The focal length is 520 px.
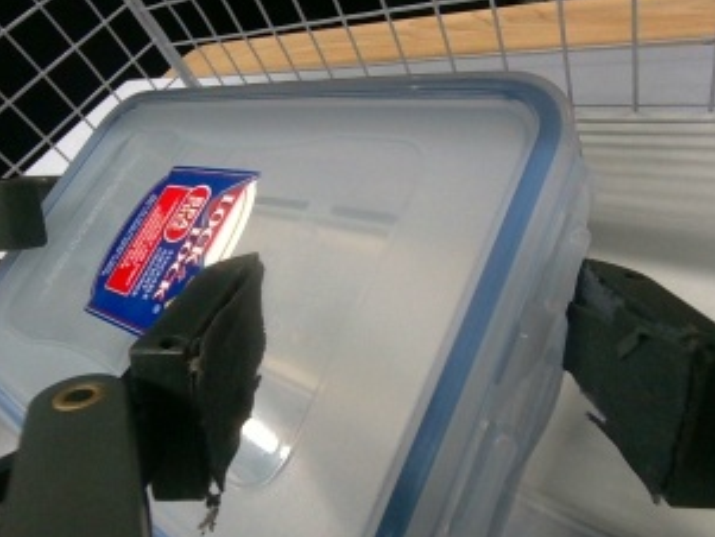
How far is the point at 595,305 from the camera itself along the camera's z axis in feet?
0.288

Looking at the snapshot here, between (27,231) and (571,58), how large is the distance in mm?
263

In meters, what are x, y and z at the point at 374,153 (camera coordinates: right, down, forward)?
(0.004, -0.030, 0.137)

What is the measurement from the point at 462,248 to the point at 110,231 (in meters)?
0.144

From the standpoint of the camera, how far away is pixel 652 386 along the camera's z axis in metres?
0.073

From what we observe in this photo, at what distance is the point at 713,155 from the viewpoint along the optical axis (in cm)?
17.8

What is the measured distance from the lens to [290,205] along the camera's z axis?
14.6 cm

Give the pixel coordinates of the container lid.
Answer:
[255, 236]

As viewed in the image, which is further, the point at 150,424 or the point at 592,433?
the point at 592,433

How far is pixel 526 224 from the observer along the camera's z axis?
89mm

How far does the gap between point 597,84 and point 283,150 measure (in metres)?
0.163

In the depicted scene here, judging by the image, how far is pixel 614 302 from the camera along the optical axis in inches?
3.20

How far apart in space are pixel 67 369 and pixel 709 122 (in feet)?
0.781

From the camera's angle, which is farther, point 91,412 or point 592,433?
point 592,433

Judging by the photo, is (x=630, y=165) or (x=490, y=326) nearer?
(x=490, y=326)

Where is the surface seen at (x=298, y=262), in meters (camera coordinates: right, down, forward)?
(-0.015, -0.001, 0.128)

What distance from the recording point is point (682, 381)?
6.6 centimetres

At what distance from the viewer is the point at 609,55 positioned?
0.256m
